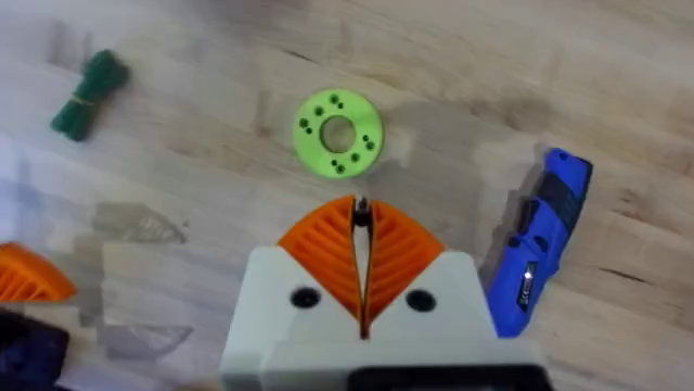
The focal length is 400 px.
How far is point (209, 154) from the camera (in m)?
0.423
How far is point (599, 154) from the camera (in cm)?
40.6
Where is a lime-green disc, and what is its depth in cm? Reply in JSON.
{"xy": [331, 103], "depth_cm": 38.9}
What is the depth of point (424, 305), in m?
0.131
